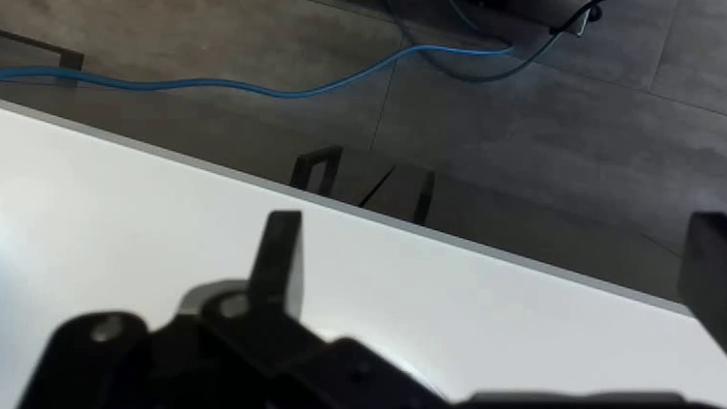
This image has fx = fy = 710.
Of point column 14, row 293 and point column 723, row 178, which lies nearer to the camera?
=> point column 14, row 293
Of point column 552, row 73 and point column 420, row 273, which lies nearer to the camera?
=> point column 420, row 273
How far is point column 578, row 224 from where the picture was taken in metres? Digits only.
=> 1.42
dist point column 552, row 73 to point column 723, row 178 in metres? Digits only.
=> 0.38
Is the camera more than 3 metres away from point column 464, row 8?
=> no
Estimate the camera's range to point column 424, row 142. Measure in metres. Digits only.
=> 1.43
